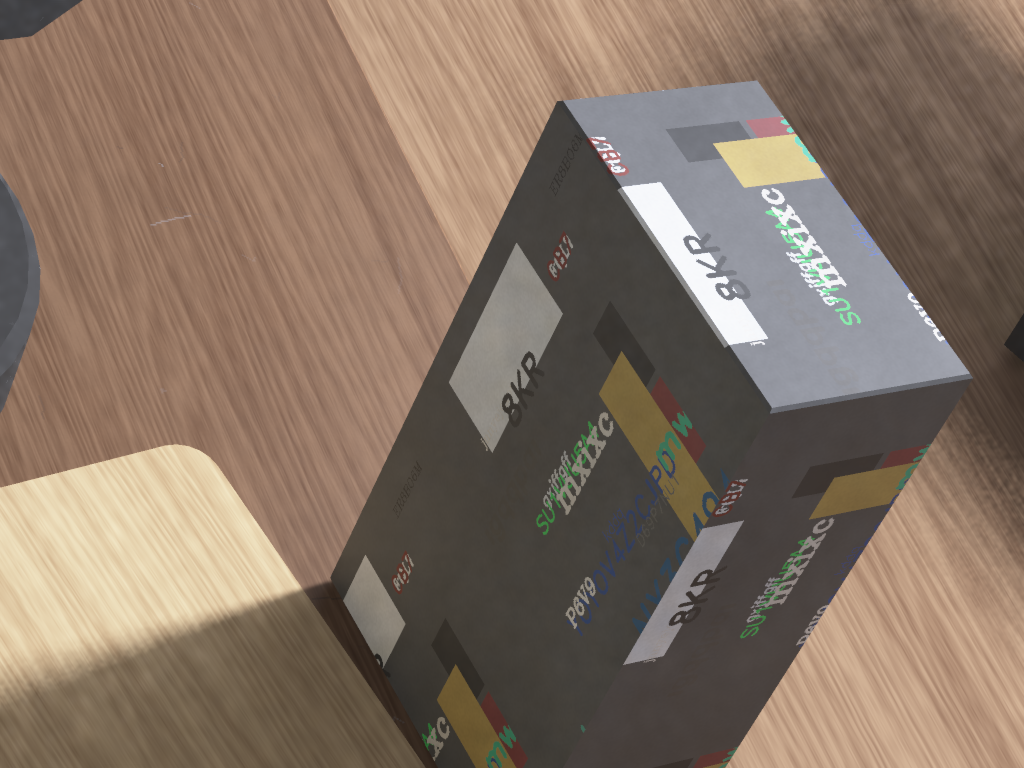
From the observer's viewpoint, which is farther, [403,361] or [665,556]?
[403,361]

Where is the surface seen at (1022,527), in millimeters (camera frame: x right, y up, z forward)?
(351, -99, 2306)

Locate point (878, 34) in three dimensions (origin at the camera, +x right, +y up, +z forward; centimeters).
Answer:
(29.0, 27.7, 265.7)

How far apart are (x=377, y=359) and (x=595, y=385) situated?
0.18 metres

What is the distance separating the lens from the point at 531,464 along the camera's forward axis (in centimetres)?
77.3

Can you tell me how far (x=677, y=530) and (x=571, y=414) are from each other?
4.3cm

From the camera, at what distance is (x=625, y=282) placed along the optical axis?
2.405ft

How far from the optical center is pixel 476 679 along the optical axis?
2.639 feet

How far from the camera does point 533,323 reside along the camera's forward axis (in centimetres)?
76.4

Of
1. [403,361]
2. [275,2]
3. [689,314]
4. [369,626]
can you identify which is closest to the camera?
[689,314]

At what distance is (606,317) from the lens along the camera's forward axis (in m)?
0.74

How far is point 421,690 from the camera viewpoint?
2.709 feet

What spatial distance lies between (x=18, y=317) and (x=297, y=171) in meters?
0.15

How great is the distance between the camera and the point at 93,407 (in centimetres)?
87.0

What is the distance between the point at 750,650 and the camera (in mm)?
779

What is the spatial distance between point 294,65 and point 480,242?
4.334 ft

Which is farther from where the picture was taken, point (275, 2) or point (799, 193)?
point (275, 2)
